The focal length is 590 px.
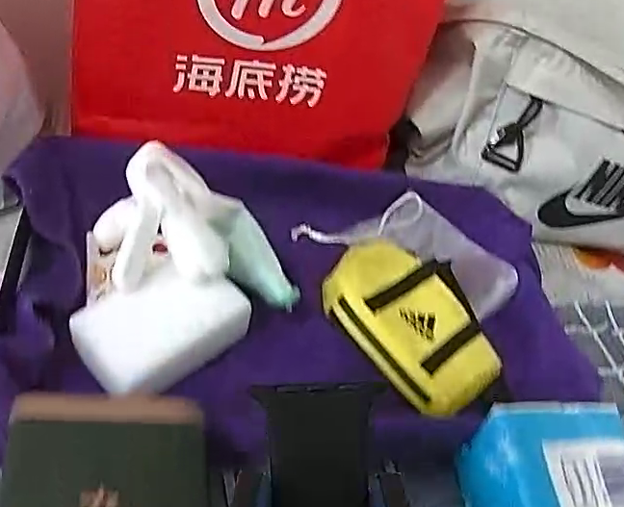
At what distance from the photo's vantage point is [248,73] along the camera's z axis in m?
0.366

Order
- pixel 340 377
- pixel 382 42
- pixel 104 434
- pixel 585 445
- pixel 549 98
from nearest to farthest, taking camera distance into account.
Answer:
1. pixel 104 434
2. pixel 585 445
3. pixel 340 377
4. pixel 382 42
5. pixel 549 98

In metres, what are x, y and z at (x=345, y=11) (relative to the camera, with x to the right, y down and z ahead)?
(0.020, -0.151, 0.345)

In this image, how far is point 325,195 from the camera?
1.375ft

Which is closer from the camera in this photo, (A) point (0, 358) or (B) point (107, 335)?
(A) point (0, 358)

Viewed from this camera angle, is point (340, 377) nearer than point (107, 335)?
No

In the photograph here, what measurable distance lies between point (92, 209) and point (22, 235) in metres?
0.067

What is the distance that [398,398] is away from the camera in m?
0.320

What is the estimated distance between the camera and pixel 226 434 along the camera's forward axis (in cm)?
24.7

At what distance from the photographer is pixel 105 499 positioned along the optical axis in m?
0.184

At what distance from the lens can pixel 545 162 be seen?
440mm

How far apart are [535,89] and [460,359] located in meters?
0.225

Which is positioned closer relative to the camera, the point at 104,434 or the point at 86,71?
the point at 104,434

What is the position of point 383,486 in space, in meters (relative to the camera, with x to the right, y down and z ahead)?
(0.014, 0.044, 0.106)

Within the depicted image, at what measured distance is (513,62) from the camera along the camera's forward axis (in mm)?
414

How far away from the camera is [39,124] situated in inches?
14.41

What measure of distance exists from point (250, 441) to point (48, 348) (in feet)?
0.349

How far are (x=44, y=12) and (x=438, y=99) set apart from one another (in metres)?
0.308

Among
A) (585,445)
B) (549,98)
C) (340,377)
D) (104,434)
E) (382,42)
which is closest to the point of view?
(104,434)

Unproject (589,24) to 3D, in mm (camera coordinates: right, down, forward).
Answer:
(273, -239, 517)

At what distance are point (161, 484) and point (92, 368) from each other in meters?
0.092

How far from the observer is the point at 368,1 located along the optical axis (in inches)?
13.54

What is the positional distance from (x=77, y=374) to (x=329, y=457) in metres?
0.199
